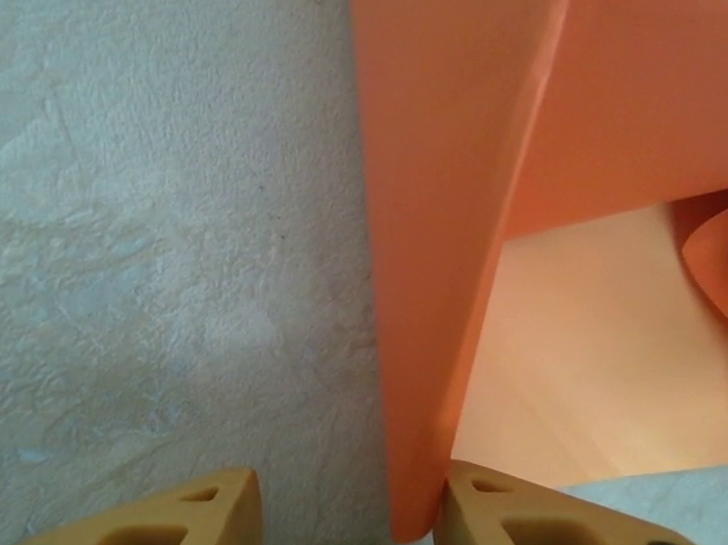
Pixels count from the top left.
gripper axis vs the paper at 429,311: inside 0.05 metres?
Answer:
yes
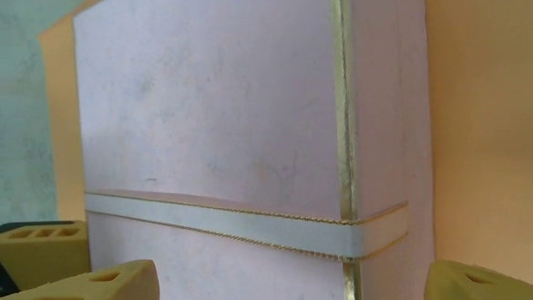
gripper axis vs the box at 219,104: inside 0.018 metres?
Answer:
no
